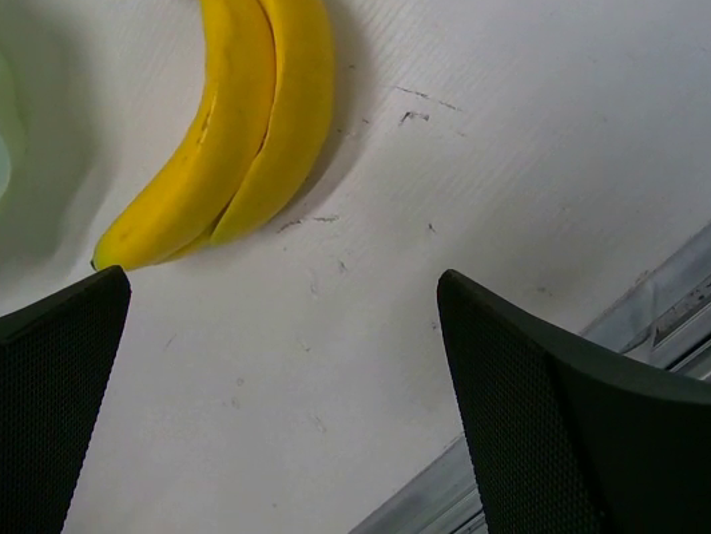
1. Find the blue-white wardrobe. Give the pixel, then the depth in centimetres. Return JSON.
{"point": null, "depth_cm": null}
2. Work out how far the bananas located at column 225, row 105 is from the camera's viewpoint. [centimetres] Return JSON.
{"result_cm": 20.6}
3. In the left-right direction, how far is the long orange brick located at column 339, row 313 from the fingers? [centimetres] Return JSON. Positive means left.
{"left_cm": null}
